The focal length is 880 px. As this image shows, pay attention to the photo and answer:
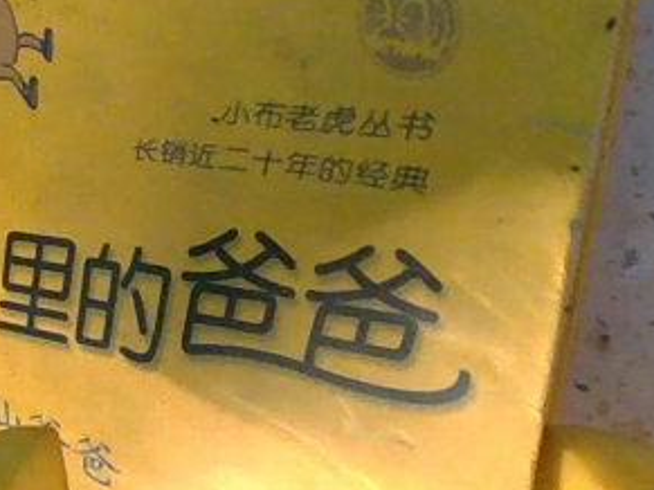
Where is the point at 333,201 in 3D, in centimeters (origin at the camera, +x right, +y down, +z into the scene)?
(0.1, -0.4, 8.7)

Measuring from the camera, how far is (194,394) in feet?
0.345

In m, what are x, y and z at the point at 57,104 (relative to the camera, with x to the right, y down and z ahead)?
(-0.032, -0.016, 0.100)

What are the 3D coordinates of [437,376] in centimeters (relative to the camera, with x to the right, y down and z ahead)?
(1.1, 1.3, 8.9)

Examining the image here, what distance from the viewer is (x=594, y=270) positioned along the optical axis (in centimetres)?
9.6

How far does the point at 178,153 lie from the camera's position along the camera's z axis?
0.309 ft

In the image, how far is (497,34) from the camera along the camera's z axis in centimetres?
7.4

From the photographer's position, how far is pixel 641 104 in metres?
0.088

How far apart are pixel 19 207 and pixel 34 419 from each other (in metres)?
0.031

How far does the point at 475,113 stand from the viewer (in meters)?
0.078

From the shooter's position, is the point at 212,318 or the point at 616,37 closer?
the point at 616,37

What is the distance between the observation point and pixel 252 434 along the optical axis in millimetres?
103

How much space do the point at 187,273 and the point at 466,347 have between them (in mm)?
33

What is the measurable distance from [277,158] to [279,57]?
0.034ft

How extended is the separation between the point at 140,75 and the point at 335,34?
0.080 ft

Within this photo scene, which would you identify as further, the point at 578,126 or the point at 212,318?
the point at 212,318

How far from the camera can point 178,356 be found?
0.104 m

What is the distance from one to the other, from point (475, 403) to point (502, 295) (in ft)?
0.039

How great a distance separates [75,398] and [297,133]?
5.2cm

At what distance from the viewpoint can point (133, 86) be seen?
9.4 cm

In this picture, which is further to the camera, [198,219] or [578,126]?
[198,219]
